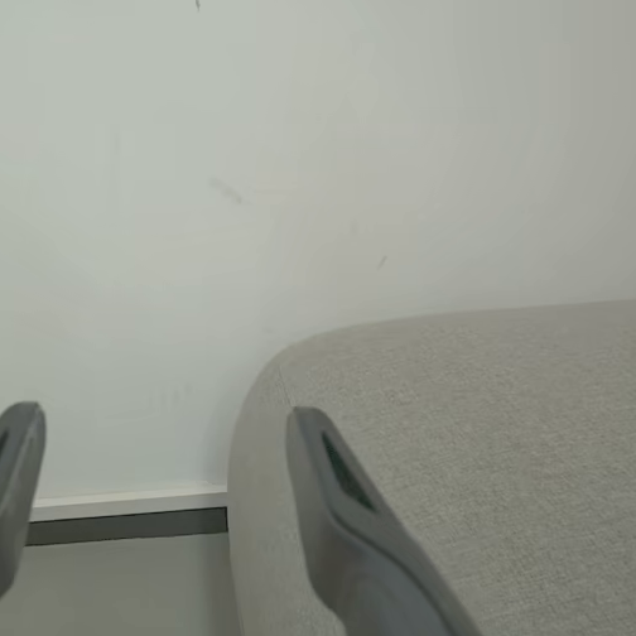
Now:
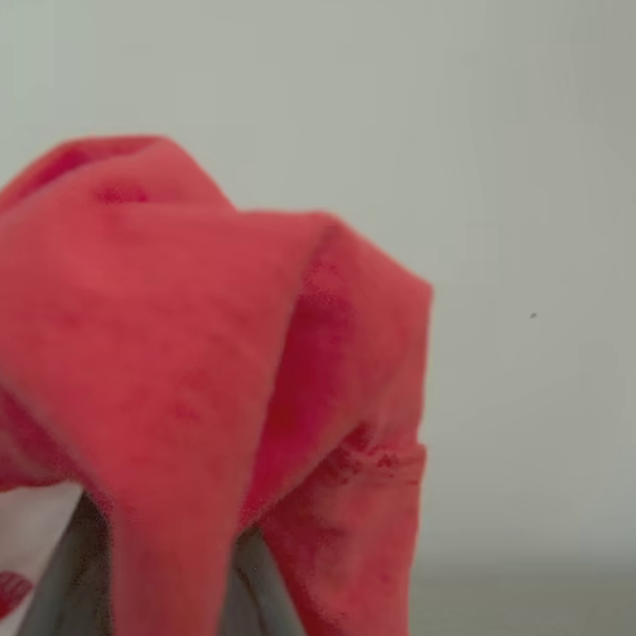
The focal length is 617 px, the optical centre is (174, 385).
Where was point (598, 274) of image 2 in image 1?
out of view
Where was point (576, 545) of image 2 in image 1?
out of view
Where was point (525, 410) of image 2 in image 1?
out of view
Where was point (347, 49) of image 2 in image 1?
out of view
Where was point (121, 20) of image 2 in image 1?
out of view
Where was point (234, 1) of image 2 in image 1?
out of view
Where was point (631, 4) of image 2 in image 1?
out of view
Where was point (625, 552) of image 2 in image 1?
out of view
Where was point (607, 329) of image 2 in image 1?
out of view
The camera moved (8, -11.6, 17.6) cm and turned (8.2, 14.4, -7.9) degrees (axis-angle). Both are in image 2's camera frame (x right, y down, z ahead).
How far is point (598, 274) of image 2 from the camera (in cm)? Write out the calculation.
Same point in image 1: out of view, so can't triangulate
Estimated depth ≈ 51.4 cm
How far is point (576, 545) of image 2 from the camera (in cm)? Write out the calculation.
Same point in image 1: out of view, so can't triangulate
Estimated depth ≈ 63.0 cm
